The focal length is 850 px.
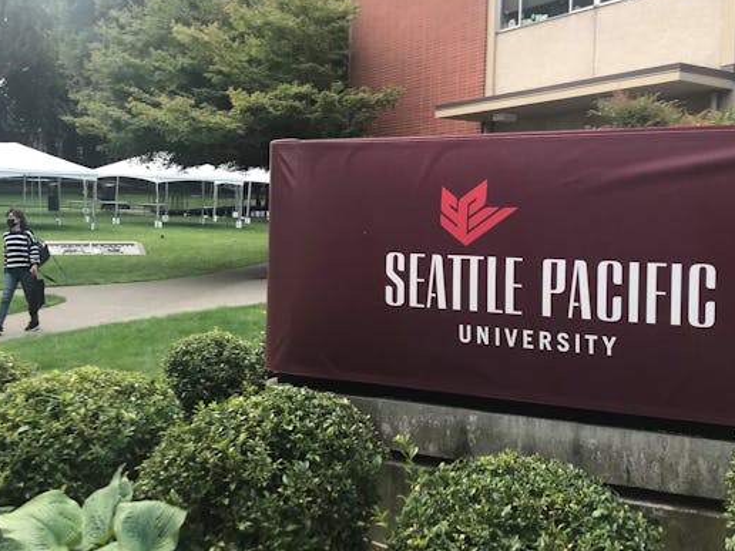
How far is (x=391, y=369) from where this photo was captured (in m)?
4.14

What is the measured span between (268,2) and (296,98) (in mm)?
1947

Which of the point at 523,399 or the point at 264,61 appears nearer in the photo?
the point at 523,399

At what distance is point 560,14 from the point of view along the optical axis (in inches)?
600

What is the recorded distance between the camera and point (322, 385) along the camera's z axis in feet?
14.4

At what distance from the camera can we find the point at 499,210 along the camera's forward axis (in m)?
3.83

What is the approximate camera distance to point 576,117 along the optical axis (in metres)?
14.8

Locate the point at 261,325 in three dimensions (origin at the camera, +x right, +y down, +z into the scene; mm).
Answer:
(-1300, 608, 10400)

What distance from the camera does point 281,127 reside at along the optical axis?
16629 mm

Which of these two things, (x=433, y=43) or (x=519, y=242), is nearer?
(x=519, y=242)

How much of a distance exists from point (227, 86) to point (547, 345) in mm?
14480

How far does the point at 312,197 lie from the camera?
431cm

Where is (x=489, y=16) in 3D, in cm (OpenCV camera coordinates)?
(239, -509, 1651)

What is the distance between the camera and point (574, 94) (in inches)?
532

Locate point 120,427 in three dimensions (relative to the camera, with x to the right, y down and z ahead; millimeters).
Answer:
(-1018, 627, 3510)

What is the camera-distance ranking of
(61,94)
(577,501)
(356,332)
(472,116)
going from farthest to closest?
(61,94) > (472,116) > (356,332) > (577,501)

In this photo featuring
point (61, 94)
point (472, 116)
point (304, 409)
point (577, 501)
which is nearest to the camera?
point (577, 501)

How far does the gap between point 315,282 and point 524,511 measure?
75.2 inches

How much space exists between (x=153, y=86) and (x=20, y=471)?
16.3m

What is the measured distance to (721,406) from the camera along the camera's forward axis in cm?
347

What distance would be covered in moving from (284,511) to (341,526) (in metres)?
0.25

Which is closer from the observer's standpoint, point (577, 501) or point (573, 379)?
point (577, 501)

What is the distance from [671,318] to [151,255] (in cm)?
1902
